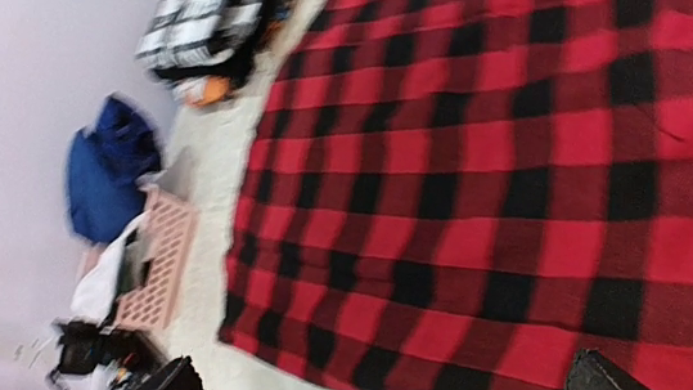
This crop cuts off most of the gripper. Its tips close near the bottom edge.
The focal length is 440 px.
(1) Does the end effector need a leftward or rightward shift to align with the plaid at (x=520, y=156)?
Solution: Right.
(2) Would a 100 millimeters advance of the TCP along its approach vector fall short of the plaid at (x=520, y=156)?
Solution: Yes.
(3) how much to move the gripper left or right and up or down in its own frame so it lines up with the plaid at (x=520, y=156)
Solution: 106 millimeters to the right, 44 millimeters down.
